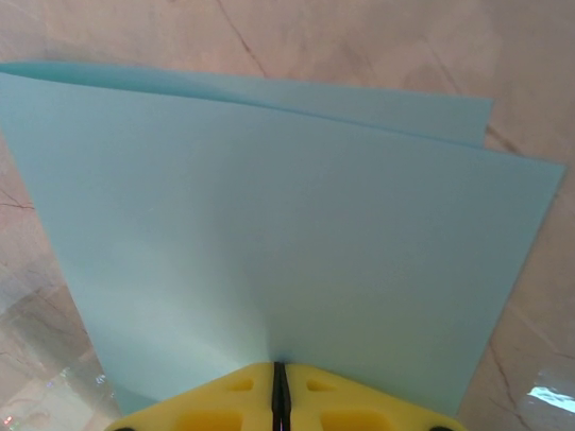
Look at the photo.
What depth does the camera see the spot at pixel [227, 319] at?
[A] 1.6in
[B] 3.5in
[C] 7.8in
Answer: [B]
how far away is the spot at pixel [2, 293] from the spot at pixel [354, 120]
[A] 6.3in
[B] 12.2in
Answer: [A]
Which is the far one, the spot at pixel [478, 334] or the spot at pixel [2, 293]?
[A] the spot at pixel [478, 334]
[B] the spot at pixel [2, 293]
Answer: [B]
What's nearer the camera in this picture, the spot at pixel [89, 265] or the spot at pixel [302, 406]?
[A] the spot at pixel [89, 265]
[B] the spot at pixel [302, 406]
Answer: [B]
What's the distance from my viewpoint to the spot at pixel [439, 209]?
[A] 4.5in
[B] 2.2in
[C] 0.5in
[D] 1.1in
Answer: [B]
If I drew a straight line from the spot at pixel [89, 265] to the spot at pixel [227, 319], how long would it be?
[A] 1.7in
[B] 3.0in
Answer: [A]
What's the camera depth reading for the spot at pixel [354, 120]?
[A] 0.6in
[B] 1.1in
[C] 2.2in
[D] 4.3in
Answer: [C]
